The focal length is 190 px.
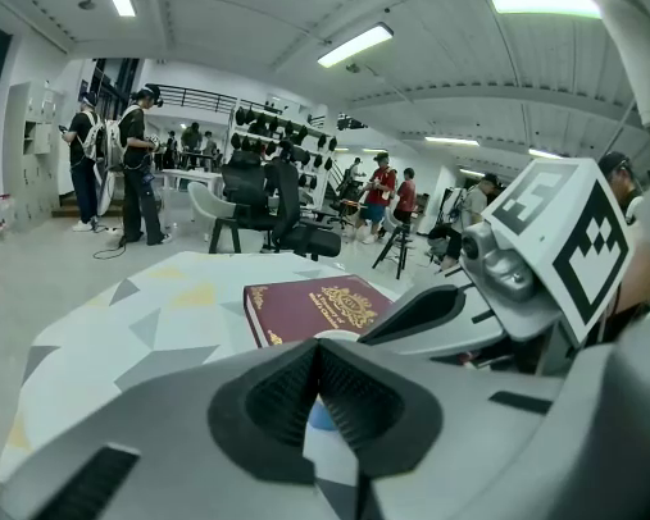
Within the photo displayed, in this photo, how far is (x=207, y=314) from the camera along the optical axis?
10.00 inches

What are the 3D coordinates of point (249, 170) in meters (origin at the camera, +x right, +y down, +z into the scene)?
(-0.853, -1.007, 1.948)

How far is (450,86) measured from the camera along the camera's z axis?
6.340ft

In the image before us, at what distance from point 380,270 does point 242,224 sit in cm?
176.9

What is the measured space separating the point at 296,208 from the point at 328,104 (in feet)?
10.464

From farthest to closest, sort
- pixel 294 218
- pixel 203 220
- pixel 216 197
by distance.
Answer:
pixel 294 218
pixel 216 197
pixel 203 220

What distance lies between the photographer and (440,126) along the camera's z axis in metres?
3.293

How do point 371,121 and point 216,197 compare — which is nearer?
point 216,197

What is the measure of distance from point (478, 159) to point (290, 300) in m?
6.368

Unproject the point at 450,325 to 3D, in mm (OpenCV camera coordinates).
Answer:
(80, 43, 111)

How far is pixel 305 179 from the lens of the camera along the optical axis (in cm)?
336.4

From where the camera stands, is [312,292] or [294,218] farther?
[294,218]

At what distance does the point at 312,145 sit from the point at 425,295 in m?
3.773

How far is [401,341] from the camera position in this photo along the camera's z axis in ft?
0.419

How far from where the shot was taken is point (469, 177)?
4.508m

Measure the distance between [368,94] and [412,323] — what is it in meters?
4.335

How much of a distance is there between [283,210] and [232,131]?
84.45 inches

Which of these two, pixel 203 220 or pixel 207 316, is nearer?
pixel 207 316

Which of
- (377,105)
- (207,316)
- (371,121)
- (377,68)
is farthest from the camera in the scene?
(371,121)

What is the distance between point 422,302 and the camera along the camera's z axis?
0.152 m

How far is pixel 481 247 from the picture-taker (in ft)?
0.372

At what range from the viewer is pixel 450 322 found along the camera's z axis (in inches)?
4.46

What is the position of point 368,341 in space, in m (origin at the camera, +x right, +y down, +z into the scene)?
(0.035, 0.065, 0.149)
